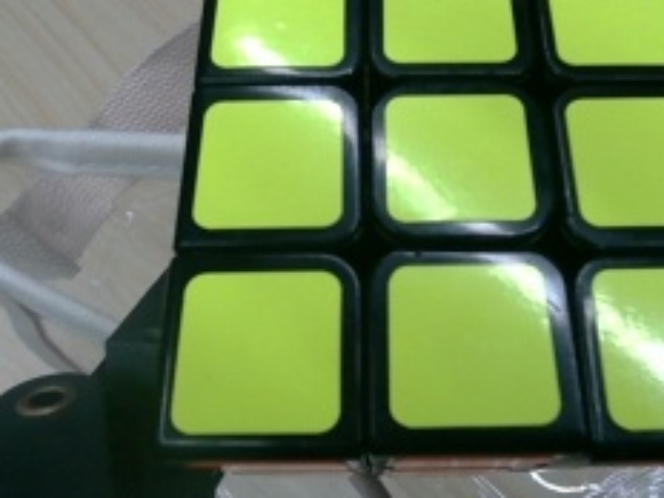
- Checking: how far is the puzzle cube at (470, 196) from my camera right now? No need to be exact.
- around 0.07 metres
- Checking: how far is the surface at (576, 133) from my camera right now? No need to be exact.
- around 0.07 metres
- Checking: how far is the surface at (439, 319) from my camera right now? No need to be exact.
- around 0.07 metres
